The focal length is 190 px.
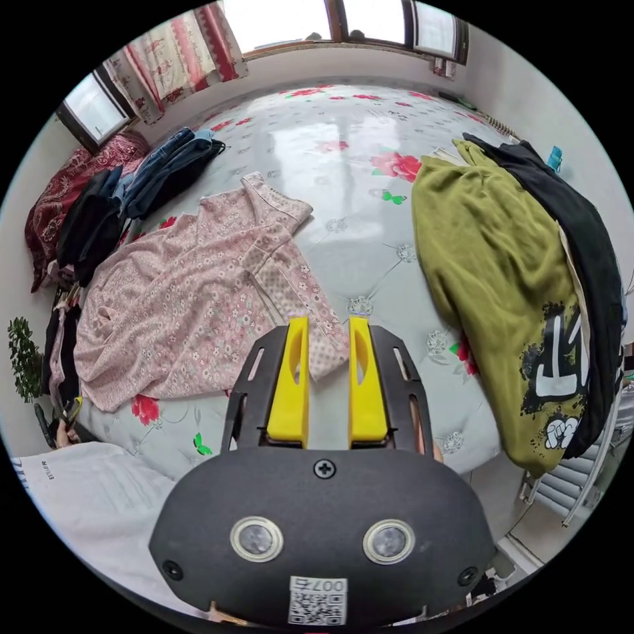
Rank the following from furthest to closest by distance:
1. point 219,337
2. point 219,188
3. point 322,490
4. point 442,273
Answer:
point 219,188 > point 219,337 > point 442,273 > point 322,490

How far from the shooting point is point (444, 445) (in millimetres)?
154

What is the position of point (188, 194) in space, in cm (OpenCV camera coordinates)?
(-31.4, -30.2, 33.8)

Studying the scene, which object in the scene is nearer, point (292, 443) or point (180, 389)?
point (292, 443)

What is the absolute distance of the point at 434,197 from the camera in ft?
0.768

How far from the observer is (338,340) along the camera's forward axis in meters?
0.199

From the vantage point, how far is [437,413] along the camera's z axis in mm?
167

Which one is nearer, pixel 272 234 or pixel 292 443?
pixel 292 443

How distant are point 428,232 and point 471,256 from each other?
0.230 feet

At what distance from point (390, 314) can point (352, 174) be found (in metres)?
0.263

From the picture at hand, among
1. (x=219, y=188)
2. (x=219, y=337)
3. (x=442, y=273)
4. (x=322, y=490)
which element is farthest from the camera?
(x=219, y=188)

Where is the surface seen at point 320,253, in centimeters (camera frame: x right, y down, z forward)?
(0.5, -8.2, 23.6)

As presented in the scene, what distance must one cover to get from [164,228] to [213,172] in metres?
0.188

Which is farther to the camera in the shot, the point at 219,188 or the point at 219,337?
the point at 219,188

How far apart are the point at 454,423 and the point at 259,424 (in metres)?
0.224

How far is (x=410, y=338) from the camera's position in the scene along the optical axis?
0.638 feet

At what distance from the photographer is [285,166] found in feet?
1.001

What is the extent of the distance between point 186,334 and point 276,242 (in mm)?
179

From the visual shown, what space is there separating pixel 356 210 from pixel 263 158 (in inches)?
11.12

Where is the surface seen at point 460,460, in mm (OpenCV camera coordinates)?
(176, 173, 144)

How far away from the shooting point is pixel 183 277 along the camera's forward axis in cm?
25.1

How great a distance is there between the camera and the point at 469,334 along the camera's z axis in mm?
171

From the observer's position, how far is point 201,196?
12.66 inches
